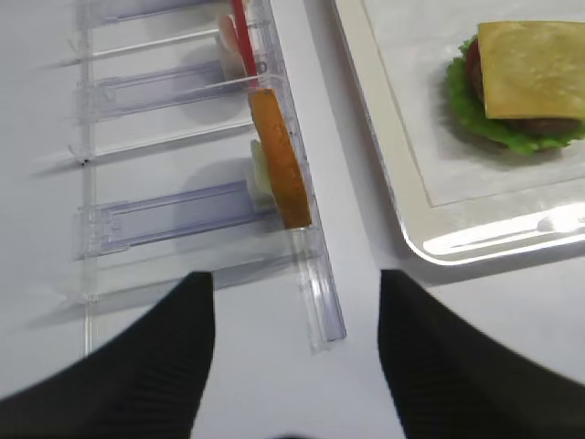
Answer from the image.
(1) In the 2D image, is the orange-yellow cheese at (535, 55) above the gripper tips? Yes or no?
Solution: Yes
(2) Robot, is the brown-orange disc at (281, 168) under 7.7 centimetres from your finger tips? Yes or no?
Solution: No
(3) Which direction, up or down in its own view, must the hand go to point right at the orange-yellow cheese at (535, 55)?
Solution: up
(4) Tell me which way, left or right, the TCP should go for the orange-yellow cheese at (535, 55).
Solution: right
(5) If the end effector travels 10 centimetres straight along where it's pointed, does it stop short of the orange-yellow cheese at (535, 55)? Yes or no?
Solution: Yes
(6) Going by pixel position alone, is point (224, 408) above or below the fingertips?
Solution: Below
